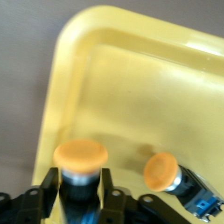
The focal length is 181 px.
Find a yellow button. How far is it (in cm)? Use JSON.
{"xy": [80, 154], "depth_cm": 13.8}
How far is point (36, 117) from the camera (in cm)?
18.8
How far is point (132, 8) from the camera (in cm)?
16.0
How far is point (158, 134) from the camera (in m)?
0.196
